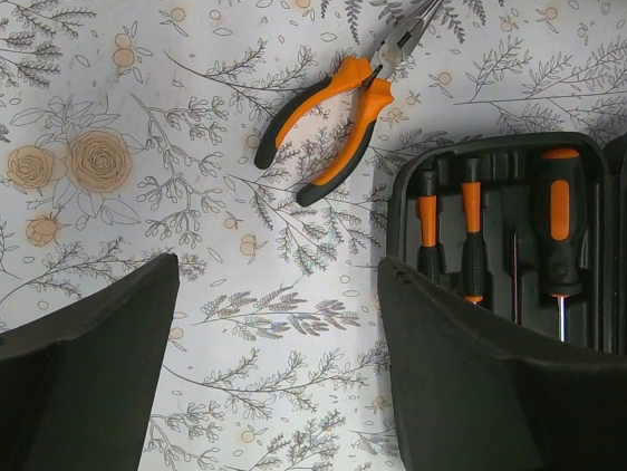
For the orange-black screwdriver seen at [558, 200] to stay on its side of the gripper but get farther away, must it move right or left in the camera's view? -> Right.
If the pliers seen at [369, 75] and the orange-black screwdriver seen at [558, 200] were swept rightward together in the camera's view, which of the pliers seen at [369, 75] or the orange-black screwdriver seen at [558, 200] would be at the back, liable to be bumped from behind? -> The pliers.
Sweeping upward from the bottom border of the picture, would the orange-black screwdriver seen at [558, 200] be reached after the pliers seen at [369, 75]? -> No.
To look directly at the case seen at [605, 311], should a person facing the camera head-on turn left or right? -> Left.
With scissors working down from the picture's top, which of the pliers seen at [369, 75] or the orange-black screwdriver seen at [558, 200] do they reach first? -> The pliers.
